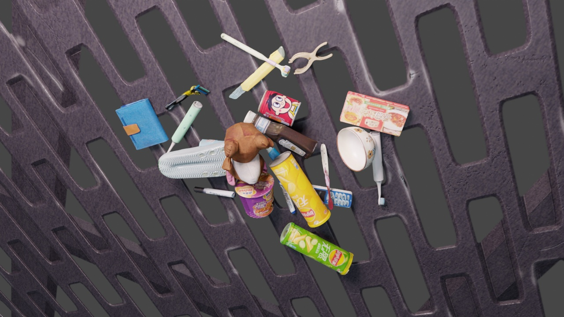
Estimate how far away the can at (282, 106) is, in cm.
101.3
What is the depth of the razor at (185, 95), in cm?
108.1
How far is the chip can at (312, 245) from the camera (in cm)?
120.8
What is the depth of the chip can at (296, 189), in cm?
109.7
